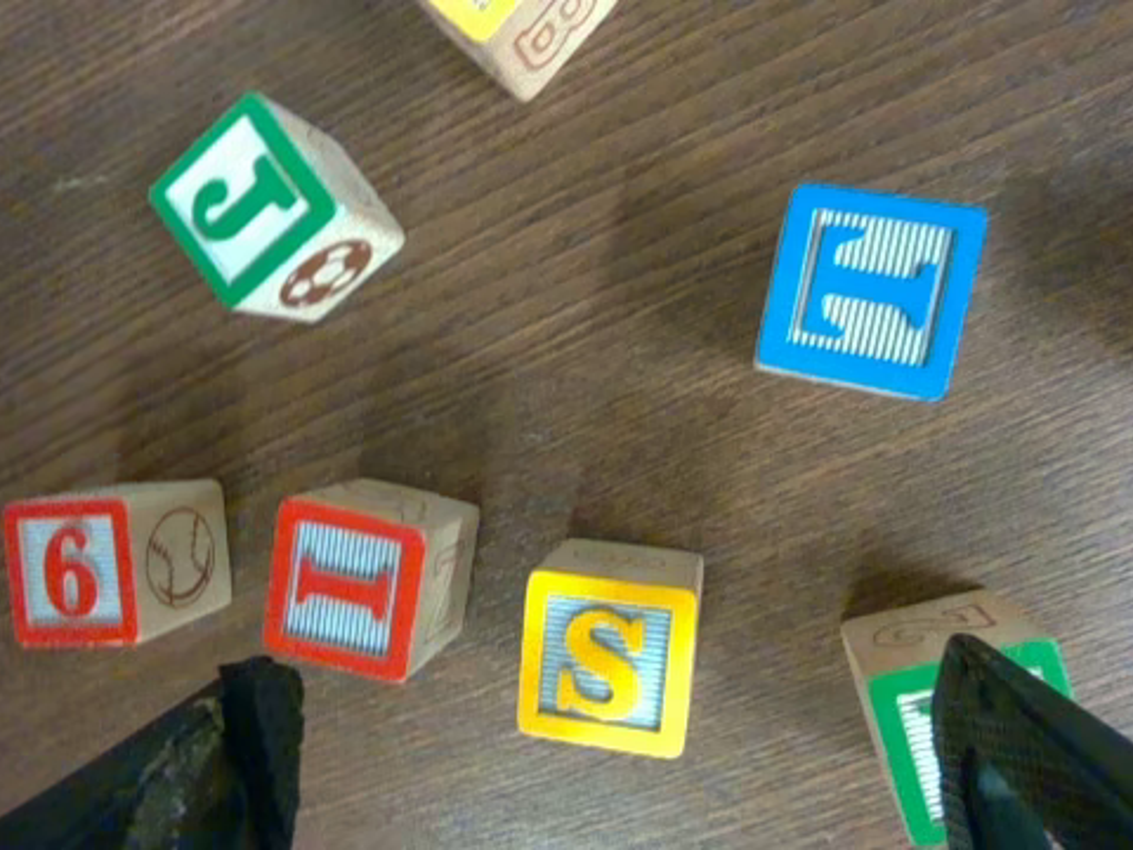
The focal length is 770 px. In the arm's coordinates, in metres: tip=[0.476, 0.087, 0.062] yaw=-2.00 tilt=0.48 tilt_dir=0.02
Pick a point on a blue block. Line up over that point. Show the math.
Blue block: at (876, 267)
Spot straight below the gripper: (634, 614)
Error right in the image ≈ 0.039 m
Error up in the image ≈ 0.059 m
Image right, in the arm's axes = (cos(yaw), sin(yaw)) = (cos(-2.00), sin(-2.00)) = (-0.416, -0.909)
Image up, in the arm's axes = (-sin(yaw), cos(yaw)) = (0.909, -0.416)
Move = error right · image right + error up · image up = 0.039 · (-0.416, -0.909) + 0.059 · (0.909, -0.416) = (0.037, -0.060) m
Target = tip + move = (0.476, 0.087) + (0.037, -0.060) = (0.513, 0.027) m
Distance to move = √(0.037² + (-0.060)²) = 0.070 m
Lined up before moving (within 0.02 m)? 0.070 ≥ 0.02, so no
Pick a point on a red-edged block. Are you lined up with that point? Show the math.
Red-edged block: at (62, 534)
Spot straight below the gripper: (634, 614)
Error right in the image ≈ -0.118 m
Error up in the image ≈ 0.008 m
Image right, in the arm's axes = (cos(yaw), sin(yaw)) = (cos(-2.00), sin(-2.00)) = (-0.416, -0.909)
Image up, in the arm's axes = (-sin(yaw), cos(yaw)) = (0.909, -0.416)
Move = error right · image right + error up · image up = -0.118 · (-0.416, -0.909) + 0.008 · (0.909, -0.416) = (0.056, 0.104) m
Target = tip + move = (0.476, 0.087) + (0.056, 0.104) = (0.532, 0.191) m
Distance to move = √(0.056² + 0.104²) = 0.118 m
Lined up (within 0.02 m)? 0.118 ≥ 0.02, so no
